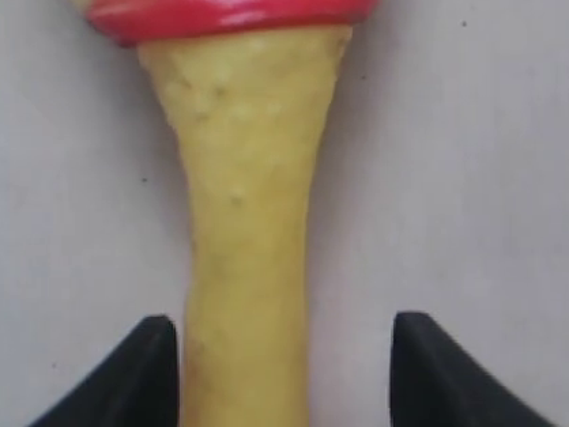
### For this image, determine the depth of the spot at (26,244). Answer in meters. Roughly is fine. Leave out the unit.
0.16

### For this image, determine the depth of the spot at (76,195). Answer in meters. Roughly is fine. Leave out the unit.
0.16

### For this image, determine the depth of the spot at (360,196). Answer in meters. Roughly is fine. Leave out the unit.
0.16

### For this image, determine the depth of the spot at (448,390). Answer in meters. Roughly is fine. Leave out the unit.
0.09

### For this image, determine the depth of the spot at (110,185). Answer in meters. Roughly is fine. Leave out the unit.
0.16

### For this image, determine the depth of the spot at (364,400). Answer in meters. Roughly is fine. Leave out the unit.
0.18

